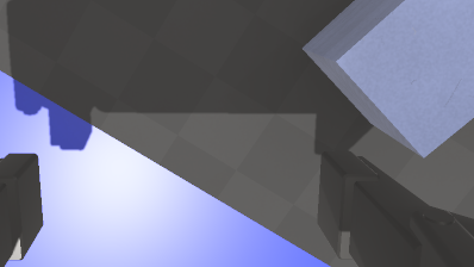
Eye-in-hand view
alignment offset from the gripper's centerline to the block: right by 2.2 inches and up by 1.4 inches
lateral and vertical TCP move to the surface at [226, 62]: right by 0.6 inches and up by 1.1 inches
the block camera depth: 4.1 inches
estimated depth of the surface at [226, 62]: 5.4 inches
